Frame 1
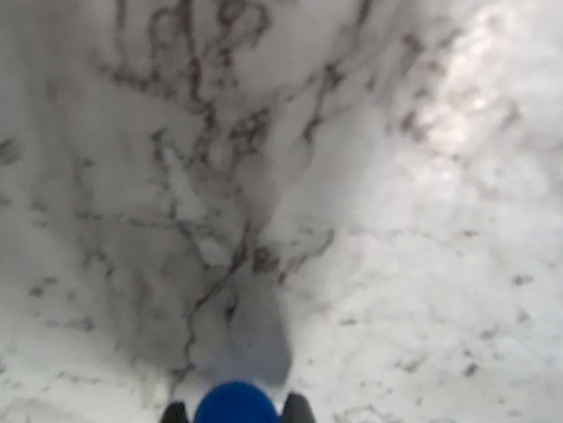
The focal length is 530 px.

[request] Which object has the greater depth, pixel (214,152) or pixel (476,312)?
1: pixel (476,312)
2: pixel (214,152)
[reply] 1: pixel (476,312)
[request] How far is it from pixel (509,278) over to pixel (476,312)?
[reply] 0.9 cm
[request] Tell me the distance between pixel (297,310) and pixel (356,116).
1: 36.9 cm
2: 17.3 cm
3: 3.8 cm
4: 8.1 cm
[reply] 3: 3.8 cm
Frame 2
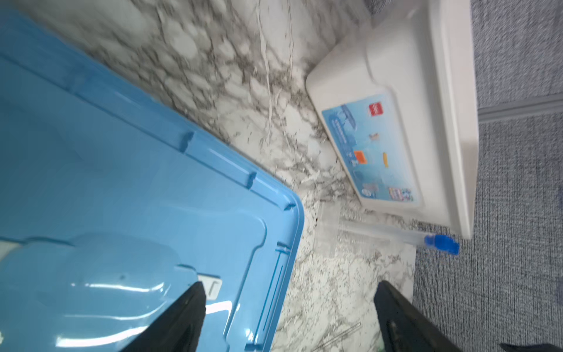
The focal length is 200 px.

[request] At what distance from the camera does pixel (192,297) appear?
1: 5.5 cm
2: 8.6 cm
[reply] 2: 8.6 cm
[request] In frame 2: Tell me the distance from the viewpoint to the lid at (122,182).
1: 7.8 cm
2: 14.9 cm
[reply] 2: 14.9 cm
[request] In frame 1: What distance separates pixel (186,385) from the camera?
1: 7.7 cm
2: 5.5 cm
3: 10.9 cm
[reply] 3: 10.9 cm
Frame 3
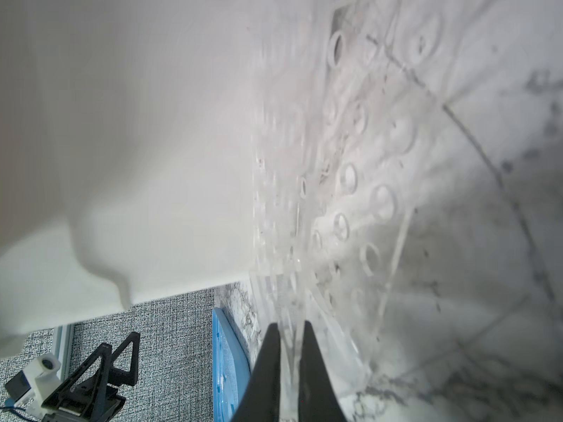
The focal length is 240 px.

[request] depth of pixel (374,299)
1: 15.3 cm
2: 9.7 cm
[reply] 2: 9.7 cm
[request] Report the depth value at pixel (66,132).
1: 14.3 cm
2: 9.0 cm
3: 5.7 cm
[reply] 2: 9.0 cm
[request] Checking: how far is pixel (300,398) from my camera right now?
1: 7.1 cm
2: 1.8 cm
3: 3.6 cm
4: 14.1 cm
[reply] 1: 7.1 cm
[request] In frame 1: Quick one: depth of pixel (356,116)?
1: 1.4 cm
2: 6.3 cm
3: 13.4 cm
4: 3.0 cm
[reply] 2: 6.3 cm
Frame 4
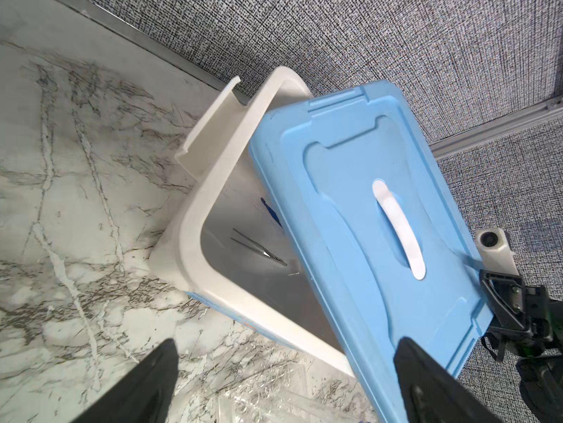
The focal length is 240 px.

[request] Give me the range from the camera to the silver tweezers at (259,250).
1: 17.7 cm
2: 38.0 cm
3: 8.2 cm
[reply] 2: 38.0 cm
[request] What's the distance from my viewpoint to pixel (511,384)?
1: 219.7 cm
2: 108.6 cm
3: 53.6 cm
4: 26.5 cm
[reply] 3: 53.6 cm
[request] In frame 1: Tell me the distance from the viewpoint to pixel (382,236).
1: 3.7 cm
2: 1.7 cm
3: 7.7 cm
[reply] 3: 7.7 cm
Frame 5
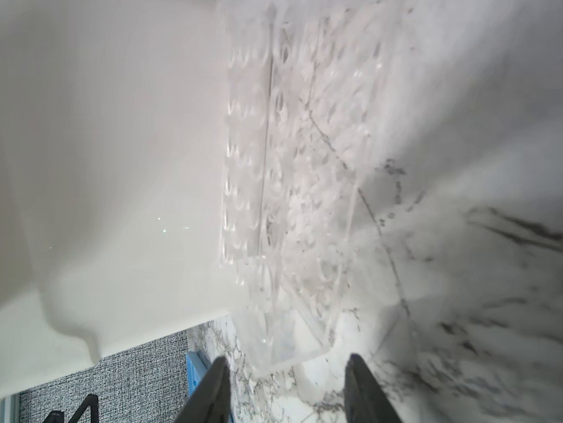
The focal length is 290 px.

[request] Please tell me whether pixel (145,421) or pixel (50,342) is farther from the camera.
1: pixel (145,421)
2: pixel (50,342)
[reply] 1: pixel (145,421)
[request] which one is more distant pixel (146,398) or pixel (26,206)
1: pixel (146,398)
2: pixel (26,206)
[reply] 1: pixel (146,398)
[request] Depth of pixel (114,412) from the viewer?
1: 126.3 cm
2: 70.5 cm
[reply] 2: 70.5 cm
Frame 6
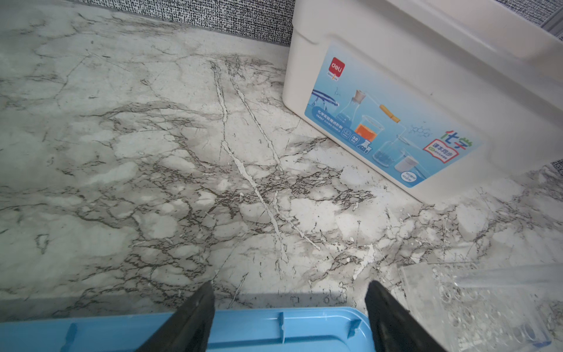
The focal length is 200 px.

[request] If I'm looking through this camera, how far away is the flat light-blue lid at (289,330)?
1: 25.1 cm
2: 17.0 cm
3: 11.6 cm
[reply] 2: 17.0 cm
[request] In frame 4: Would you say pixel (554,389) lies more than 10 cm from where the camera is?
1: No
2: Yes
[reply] 2: Yes
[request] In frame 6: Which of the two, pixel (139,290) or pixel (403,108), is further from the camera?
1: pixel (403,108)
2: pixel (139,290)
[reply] 1: pixel (403,108)
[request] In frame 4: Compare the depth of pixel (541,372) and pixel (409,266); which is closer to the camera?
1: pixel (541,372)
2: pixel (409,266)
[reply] 2: pixel (409,266)
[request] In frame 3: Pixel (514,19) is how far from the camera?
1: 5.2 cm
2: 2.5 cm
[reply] 1: 5.2 cm
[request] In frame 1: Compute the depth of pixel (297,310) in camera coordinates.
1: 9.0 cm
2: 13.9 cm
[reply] 1: 9.0 cm
